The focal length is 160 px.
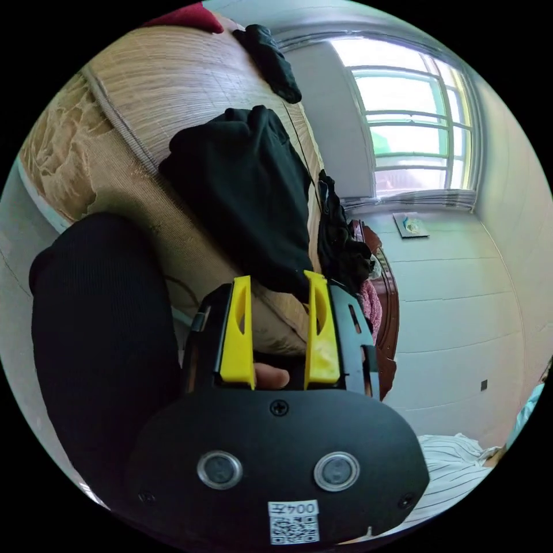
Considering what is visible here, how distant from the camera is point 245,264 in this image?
22.6cm

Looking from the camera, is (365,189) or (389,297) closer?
(389,297)

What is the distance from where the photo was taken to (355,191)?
7.384 ft

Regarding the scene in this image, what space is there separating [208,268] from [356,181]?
108.99 inches

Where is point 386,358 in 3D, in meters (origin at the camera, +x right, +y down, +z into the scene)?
(1.013, 0.733, 1.241)

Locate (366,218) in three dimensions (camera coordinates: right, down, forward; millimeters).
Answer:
(1507, -1097, 2473)

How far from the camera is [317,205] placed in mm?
834

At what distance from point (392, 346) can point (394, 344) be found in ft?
0.104

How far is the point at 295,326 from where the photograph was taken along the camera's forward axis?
1.336 feet

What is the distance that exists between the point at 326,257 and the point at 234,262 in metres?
0.680

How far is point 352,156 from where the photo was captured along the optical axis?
1785 mm

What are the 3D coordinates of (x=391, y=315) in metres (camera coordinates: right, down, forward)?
(1.166, 0.361, 1.435)

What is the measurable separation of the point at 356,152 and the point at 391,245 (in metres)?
1.430

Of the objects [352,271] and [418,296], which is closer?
[352,271]

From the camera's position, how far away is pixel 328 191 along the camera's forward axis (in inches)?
37.50

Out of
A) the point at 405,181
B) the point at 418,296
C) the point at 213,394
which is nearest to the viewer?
the point at 213,394

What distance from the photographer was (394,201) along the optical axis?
2108mm

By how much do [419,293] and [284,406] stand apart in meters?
2.193

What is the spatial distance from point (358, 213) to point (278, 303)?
2.821 metres

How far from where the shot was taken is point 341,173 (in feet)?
6.747

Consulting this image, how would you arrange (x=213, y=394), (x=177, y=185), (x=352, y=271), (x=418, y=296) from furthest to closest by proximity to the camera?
(x=418, y=296), (x=352, y=271), (x=177, y=185), (x=213, y=394)

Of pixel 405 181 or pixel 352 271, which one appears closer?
pixel 352 271

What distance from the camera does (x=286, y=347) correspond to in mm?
489
